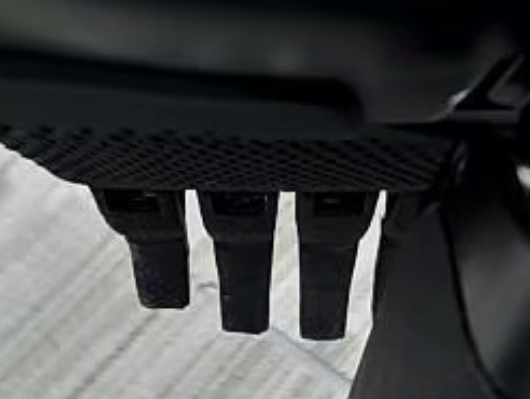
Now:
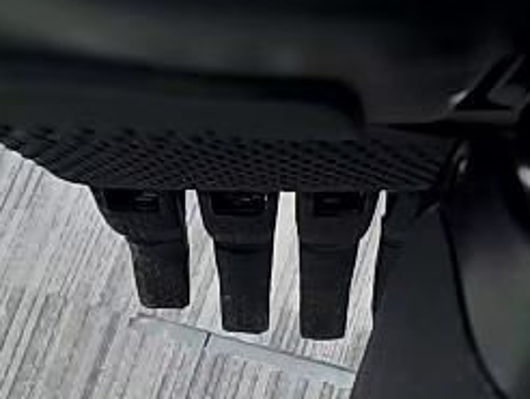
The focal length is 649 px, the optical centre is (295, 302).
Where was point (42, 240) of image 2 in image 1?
hidden
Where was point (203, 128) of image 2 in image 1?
on the gripper
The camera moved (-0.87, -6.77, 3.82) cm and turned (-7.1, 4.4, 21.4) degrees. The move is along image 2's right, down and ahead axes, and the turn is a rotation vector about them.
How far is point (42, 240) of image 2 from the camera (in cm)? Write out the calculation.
Same point in image 1: hidden, so can't triangulate
Depth ≈ 63.7 cm
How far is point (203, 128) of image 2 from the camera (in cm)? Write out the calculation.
Same point in image 1: it moves with the camera, so can't triangulate
Depth ≈ 6.5 cm
